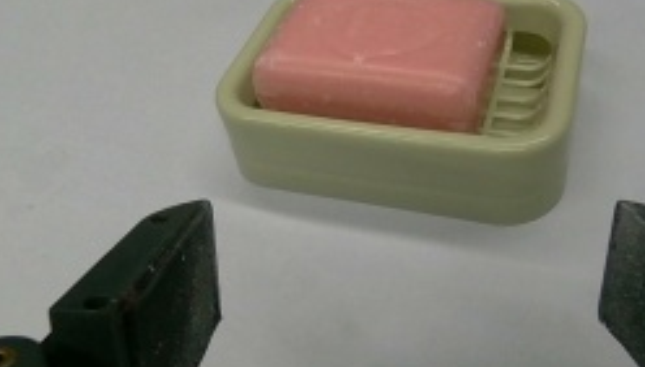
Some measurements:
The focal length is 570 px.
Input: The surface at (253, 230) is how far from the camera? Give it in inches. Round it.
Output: 8 in
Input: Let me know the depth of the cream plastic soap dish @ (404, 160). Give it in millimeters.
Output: 179 mm
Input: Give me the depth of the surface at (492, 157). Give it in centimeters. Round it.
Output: 17 cm
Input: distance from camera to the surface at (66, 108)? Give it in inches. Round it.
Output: 11 in
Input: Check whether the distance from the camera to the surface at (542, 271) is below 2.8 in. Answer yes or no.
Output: No
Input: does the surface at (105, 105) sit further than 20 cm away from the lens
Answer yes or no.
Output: Yes
